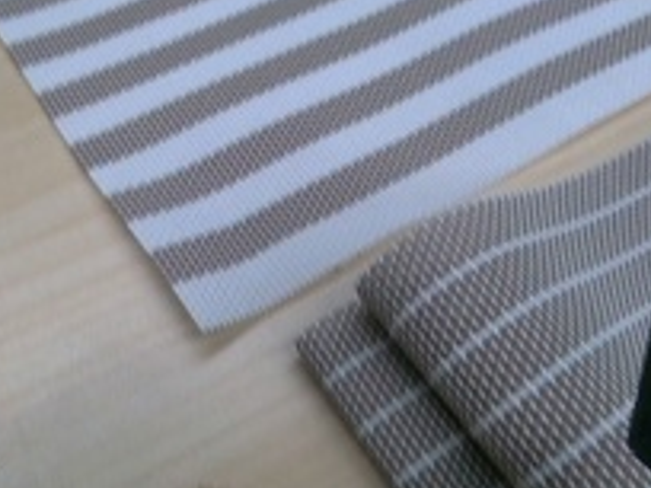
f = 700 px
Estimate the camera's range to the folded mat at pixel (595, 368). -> 13.6 cm
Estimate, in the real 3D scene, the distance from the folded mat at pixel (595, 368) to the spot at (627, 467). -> 1.9 cm
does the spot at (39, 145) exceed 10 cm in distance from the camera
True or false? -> true
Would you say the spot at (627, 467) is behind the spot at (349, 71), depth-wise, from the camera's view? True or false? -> false
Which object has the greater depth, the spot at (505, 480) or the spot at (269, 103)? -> the spot at (269, 103)
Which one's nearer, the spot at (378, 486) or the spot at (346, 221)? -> the spot at (378, 486)
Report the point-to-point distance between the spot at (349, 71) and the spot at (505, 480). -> 12.7 cm
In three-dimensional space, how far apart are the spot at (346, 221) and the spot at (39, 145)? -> 8.8 cm
